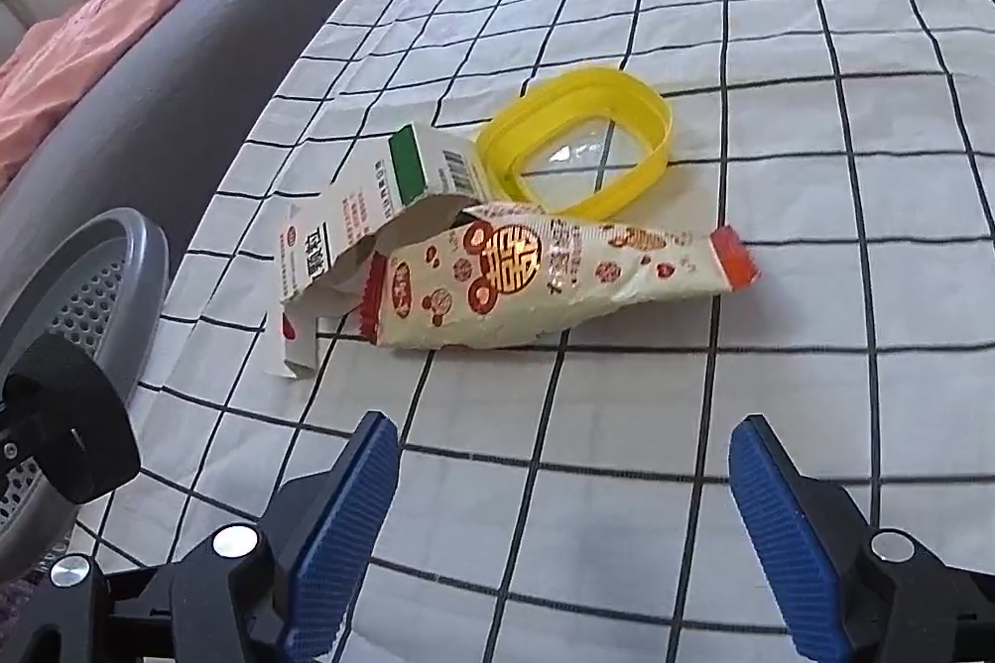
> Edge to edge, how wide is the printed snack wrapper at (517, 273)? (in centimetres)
3
